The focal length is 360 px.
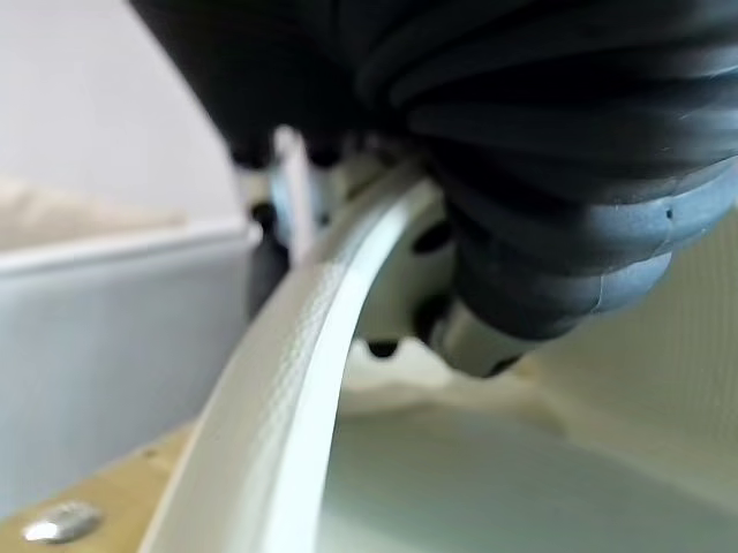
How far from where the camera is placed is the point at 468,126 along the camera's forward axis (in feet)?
0.21

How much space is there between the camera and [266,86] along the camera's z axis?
3.22 inches

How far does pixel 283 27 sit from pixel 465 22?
0.120 ft

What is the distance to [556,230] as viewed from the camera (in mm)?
67

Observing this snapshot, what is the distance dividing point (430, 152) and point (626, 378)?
166 mm

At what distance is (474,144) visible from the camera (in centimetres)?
7.2

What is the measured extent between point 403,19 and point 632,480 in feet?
0.74

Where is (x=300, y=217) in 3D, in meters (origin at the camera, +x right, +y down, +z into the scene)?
(-0.024, -0.026, 0.115)

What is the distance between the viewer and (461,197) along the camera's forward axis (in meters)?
0.07

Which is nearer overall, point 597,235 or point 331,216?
point 597,235

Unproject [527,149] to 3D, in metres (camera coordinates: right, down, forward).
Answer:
(0.026, -0.025, 0.062)

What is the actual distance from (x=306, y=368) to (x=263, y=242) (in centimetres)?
8.5

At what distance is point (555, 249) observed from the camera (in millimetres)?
69

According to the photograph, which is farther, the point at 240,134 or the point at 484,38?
the point at 240,134

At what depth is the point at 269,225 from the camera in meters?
0.12

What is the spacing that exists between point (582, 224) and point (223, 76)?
0.08 meters

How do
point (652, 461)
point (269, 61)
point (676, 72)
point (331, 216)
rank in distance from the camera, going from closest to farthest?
point (676, 72)
point (269, 61)
point (331, 216)
point (652, 461)

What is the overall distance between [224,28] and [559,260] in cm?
8.0

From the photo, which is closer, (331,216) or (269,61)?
(269,61)

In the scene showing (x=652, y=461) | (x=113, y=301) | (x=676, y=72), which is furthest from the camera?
(x=113, y=301)

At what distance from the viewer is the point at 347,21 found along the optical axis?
0.06 metres

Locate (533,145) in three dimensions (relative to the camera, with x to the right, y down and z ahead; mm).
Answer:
(26, -26, 61)

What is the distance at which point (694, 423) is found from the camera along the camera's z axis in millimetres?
172
